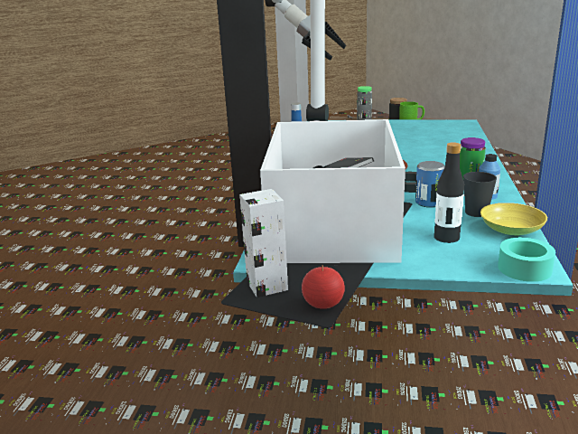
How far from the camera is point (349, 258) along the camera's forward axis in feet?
4.139

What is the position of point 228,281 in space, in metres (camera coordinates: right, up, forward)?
(-0.281, -0.297, 2.619)

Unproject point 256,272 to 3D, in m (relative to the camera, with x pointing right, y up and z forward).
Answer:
(-0.065, -0.110, 1.127)

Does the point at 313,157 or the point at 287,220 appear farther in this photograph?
the point at 313,157

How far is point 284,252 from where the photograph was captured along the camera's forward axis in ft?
3.718

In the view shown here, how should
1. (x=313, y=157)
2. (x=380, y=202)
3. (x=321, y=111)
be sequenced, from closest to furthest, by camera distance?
(x=380, y=202) → (x=313, y=157) → (x=321, y=111)

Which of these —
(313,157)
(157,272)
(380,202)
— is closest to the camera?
(380,202)

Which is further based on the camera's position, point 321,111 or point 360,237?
point 321,111

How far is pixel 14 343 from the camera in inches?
88.58

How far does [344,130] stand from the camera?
1546 mm

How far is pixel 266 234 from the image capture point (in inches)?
43.47

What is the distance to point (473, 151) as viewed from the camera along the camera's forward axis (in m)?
1.582

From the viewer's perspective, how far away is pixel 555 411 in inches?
70.34

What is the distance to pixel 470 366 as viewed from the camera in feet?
6.567

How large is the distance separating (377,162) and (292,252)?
45.3 cm

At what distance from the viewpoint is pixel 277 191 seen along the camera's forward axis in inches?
47.61

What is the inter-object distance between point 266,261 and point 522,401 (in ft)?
3.866

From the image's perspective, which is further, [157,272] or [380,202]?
[157,272]

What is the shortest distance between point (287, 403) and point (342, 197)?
3.092 ft

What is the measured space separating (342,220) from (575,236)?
1.599m

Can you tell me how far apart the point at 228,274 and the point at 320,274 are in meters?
1.650

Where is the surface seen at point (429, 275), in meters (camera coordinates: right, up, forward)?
(0.297, -0.123, 1.205)

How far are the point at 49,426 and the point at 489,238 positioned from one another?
1.469 m
